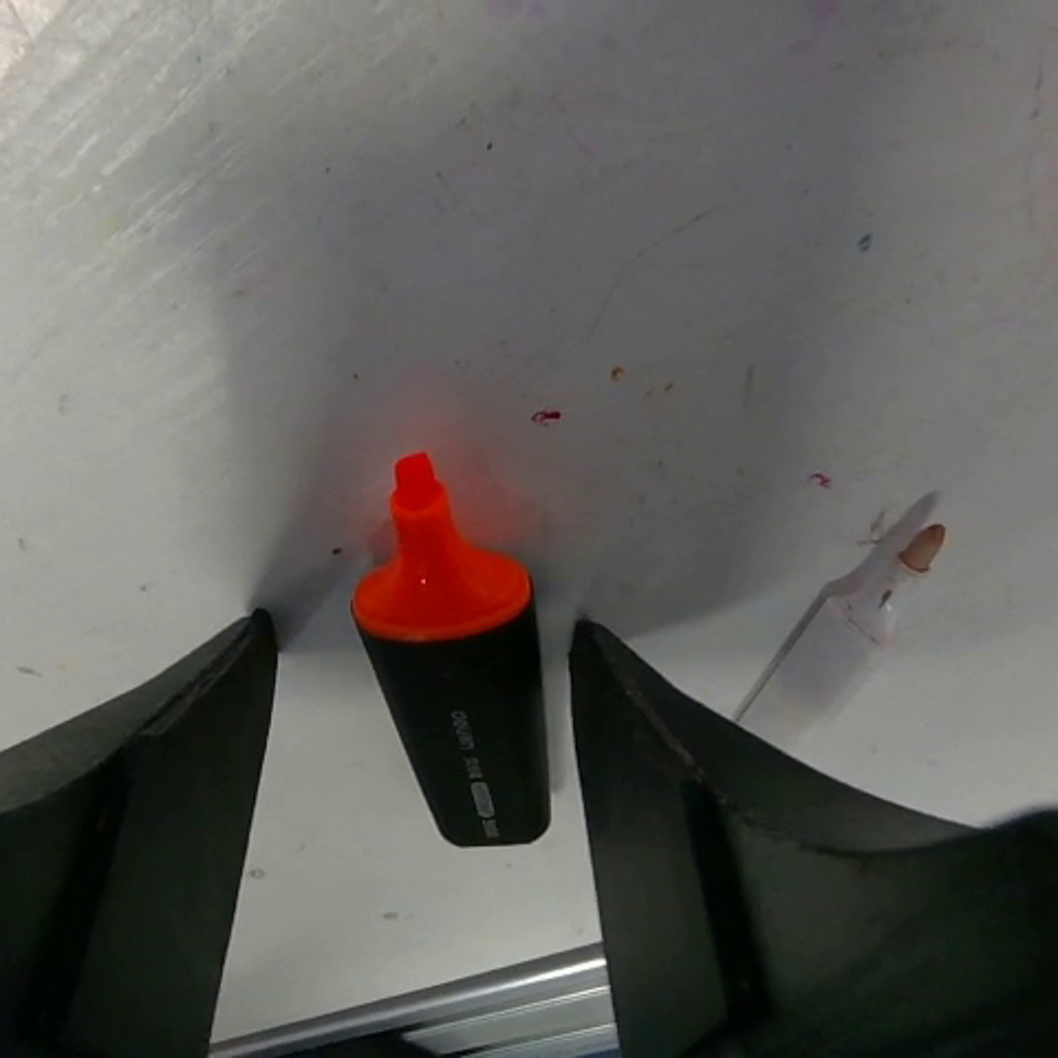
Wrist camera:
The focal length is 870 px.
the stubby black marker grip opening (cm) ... 2.7
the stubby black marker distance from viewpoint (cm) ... 12.7
